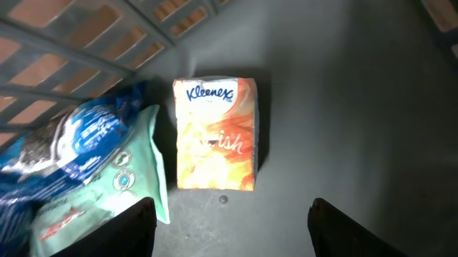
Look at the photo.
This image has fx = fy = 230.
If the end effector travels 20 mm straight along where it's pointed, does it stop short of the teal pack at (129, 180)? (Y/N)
Y.

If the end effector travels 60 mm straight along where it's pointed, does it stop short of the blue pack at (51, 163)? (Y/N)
N.

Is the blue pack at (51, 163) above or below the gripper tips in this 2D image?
In the 2D image, the blue pack at (51, 163) is above the gripper tips.

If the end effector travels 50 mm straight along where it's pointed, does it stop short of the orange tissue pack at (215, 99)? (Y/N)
Y.

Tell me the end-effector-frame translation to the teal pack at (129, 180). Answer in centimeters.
It's 6.5 cm left, 2.5 cm down and 5.0 cm forward.

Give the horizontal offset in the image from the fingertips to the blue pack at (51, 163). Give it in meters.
Probably 0.108 m left.

